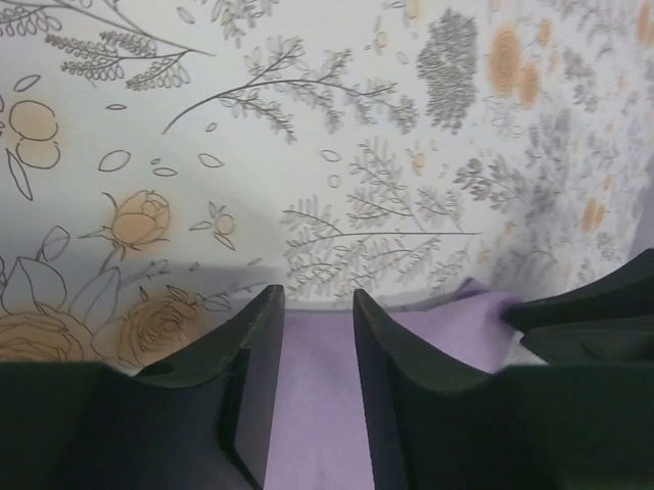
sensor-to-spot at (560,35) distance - 293 mm
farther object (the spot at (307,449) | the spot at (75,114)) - the spot at (307,449)
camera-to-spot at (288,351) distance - 171 mm
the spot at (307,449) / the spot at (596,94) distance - 395 mm
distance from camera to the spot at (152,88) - 121 mm
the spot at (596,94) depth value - 365 mm
